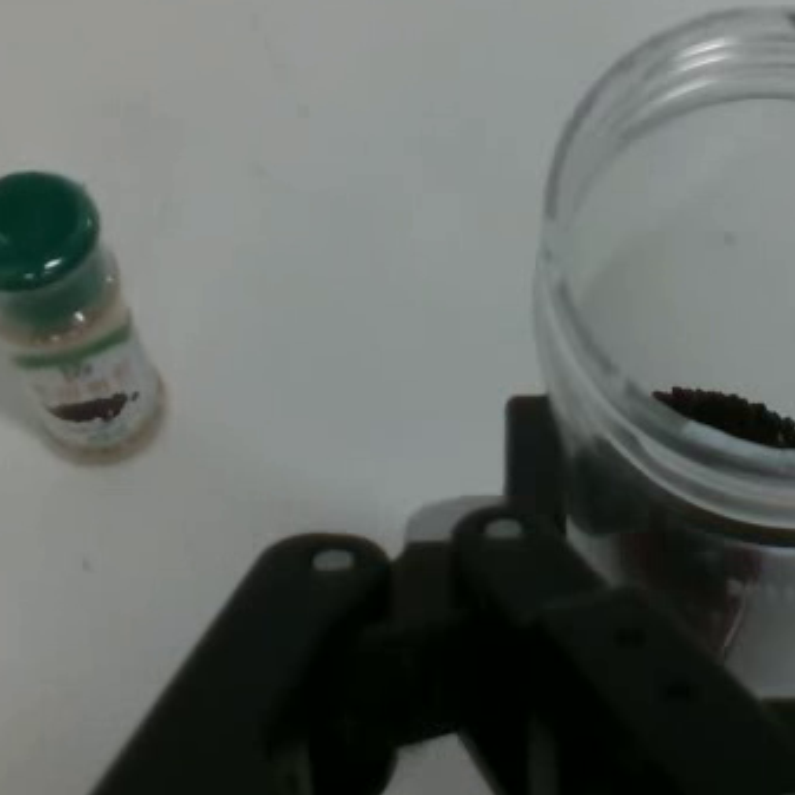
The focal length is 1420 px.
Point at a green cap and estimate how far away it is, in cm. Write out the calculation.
Position in the image: (24, 237)
Edges: (27, 173), (27, 322)
Apparent size = 322 - 173 = 149 px
True size ~ 3.9 cm
Depth = focal length * true size / apparent size = 1420 * 3.9 / 149 = 37.2 cm
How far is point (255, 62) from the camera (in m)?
0.528
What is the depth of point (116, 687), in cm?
41.0
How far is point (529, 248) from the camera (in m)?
0.485
